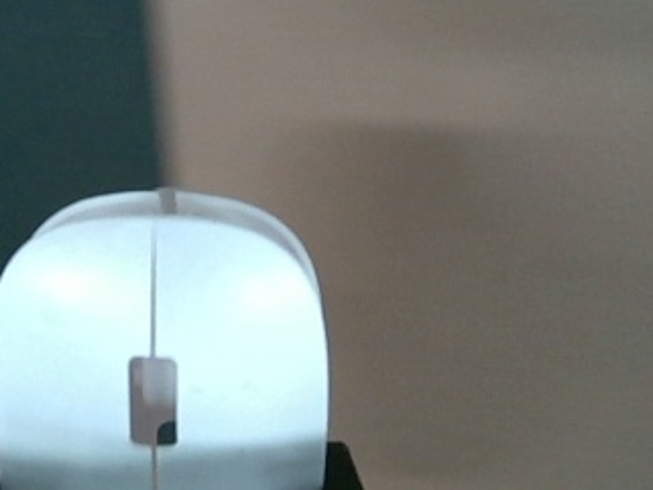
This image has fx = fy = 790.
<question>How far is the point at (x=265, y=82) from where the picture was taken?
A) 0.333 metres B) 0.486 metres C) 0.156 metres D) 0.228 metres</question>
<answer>D) 0.228 metres</answer>
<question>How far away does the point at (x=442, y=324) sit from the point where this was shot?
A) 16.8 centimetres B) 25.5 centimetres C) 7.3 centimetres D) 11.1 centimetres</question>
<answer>B) 25.5 centimetres</answer>
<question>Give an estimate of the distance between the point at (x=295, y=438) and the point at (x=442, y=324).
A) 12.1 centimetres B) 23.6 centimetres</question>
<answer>A) 12.1 centimetres</answer>
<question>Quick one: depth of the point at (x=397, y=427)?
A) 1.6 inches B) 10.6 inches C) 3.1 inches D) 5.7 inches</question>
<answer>B) 10.6 inches</answer>
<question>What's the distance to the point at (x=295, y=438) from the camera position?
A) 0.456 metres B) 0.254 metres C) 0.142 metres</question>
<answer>C) 0.142 metres</answer>
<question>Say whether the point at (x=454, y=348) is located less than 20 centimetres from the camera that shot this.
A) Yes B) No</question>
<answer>B) No</answer>
